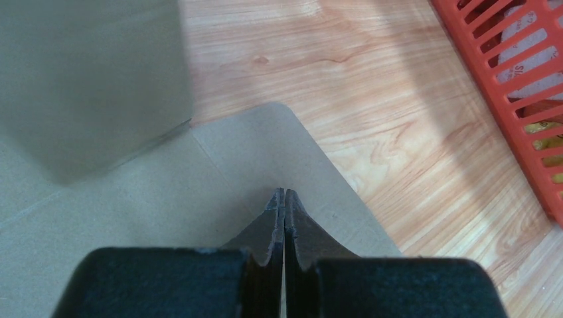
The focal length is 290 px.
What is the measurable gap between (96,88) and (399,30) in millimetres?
225

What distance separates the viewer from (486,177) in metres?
0.225

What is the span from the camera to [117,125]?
5.40 inches

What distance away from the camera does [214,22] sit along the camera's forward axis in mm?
172

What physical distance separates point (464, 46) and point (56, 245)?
0.314 metres

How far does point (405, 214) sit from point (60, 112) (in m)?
0.197

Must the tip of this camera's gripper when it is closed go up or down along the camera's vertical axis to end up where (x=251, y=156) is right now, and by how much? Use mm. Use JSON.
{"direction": "up", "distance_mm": 20}

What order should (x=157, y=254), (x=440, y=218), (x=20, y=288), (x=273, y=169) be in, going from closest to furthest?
(x=157, y=254) → (x=20, y=288) → (x=273, y=169) → (x=440, y=218)

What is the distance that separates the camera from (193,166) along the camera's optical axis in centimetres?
14.4

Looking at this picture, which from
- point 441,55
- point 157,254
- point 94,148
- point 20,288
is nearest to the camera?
point 157,254

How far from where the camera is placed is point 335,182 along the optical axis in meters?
0.170

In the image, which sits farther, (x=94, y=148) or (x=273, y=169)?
(x=273, y=169)

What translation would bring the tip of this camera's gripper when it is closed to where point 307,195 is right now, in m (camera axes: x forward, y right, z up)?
(0.012, 0.013, -0.001)

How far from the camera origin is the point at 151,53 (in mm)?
152

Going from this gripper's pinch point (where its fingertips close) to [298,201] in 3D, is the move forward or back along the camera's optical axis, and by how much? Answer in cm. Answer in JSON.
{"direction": "back", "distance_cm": 2.3}

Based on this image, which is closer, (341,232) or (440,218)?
(341,232)

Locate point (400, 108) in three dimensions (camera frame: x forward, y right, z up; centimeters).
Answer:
(21.0, 8.3, 3.9)

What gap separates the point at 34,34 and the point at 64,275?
110 millimetres

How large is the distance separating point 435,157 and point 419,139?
0.018 metres

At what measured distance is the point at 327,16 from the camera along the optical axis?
21.1cm

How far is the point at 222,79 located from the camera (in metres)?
0.163

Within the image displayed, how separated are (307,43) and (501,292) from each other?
0.713 ft

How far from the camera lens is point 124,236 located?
126 millimetres

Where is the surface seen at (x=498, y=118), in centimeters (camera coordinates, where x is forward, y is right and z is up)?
(24.7, 18.5, 3.8)

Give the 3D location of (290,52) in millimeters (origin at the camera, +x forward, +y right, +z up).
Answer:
(188, 2, 72)

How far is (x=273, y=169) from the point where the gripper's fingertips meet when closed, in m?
0.017

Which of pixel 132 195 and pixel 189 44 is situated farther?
pixel 189 44
